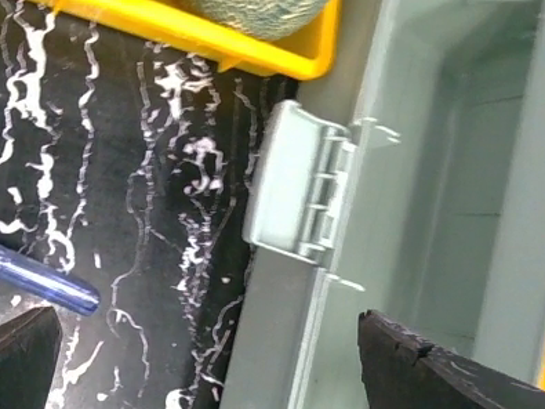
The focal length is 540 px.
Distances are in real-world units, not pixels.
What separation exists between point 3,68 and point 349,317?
33.4 cm

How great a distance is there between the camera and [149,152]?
38.4cm

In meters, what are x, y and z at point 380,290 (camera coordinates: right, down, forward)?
(0.096, 0.079, 0.496)

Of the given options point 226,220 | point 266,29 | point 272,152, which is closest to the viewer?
point 272,152

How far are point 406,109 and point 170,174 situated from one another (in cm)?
24.6

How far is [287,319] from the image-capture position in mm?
343

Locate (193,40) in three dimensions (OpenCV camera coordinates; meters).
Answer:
(-0.051, -0.104, 0.350)

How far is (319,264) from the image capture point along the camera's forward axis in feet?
1.083

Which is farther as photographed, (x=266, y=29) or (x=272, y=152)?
(x=266, y=29)

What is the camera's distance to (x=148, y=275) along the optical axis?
1.244 ft

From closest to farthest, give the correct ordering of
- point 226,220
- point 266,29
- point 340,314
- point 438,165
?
1. point 266,29
2. point 226,220
3. point 340,314
4. point 438,165

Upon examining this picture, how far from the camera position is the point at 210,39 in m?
0.349

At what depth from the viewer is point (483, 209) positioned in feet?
1.623

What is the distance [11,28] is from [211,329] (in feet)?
0.823

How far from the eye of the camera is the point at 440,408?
9.6 cm

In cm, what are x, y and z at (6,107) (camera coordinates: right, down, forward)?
(-17.0, -6.2, 33.1)

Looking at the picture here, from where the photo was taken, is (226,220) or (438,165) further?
(438,165)

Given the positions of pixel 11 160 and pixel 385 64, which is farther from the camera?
pixel 385 64

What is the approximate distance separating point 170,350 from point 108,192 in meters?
0.124

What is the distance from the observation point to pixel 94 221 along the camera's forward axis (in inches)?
14.13

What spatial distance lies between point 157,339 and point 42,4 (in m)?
0.240

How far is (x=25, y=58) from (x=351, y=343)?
343 millimetres

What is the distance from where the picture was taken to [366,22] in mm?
379
